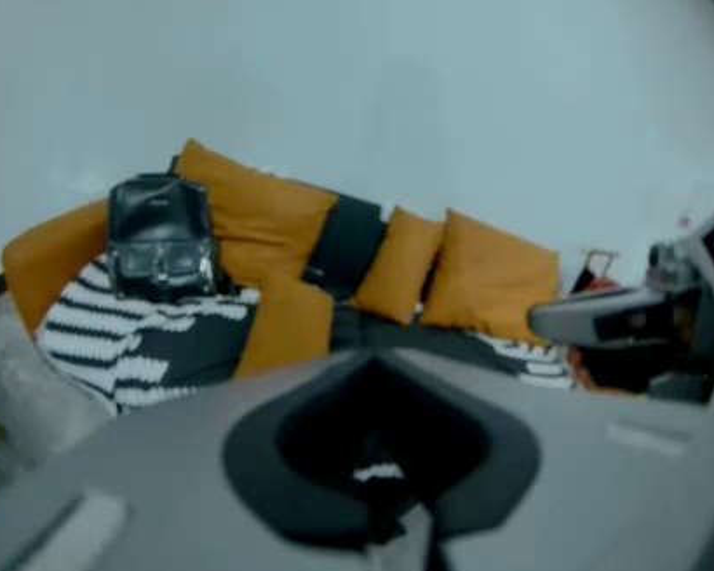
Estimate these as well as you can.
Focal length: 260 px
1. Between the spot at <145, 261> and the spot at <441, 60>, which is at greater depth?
the spot at <441, 60>
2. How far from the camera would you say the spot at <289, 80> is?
about 67.9 cm
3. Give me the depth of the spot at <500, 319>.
about 82.7 cm
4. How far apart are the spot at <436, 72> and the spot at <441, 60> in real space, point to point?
about 4.7 cm
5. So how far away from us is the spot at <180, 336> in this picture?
about 52.6 cm
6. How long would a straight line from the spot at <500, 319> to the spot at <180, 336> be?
about 90.3 cm
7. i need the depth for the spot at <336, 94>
about 70.5 cm
